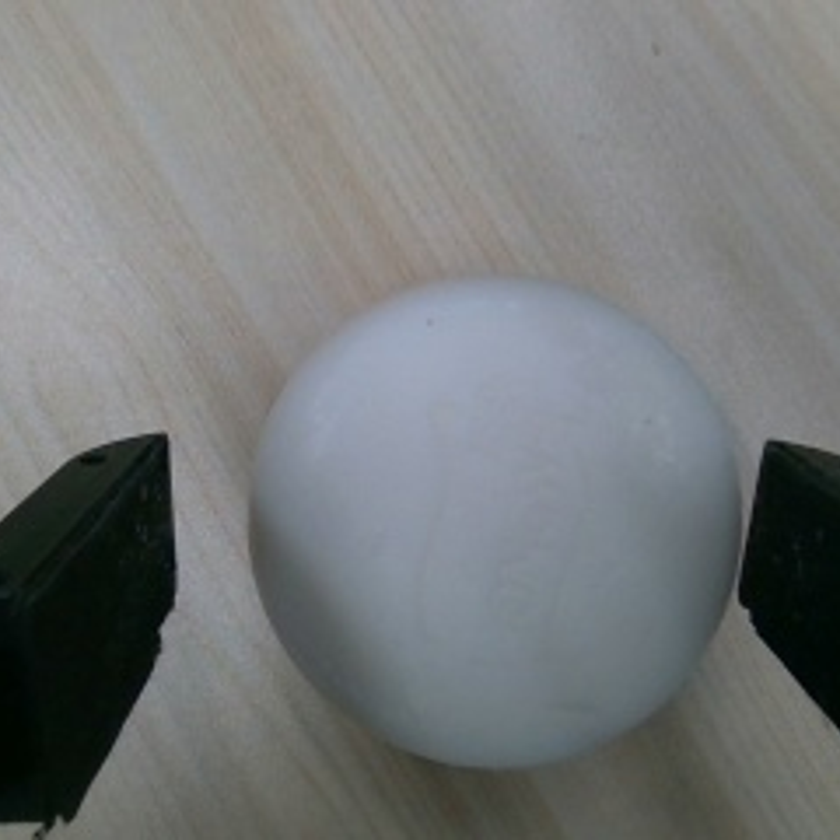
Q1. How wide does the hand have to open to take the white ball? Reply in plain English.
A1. Best guess: 62 mm.

